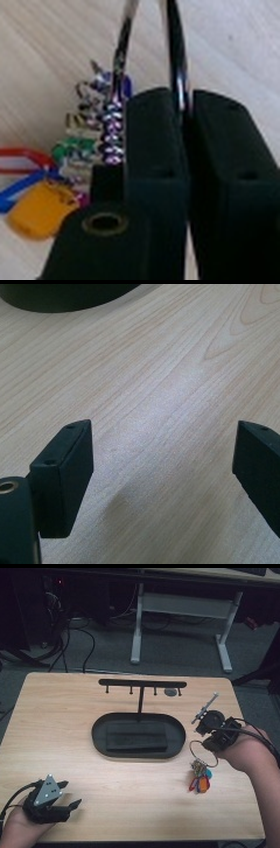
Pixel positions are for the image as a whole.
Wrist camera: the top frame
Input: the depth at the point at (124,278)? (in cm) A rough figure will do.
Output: 6 cm
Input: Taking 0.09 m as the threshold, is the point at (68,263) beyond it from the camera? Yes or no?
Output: no
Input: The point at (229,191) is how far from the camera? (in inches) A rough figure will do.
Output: 3 in
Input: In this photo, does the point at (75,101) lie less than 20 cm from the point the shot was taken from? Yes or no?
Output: no
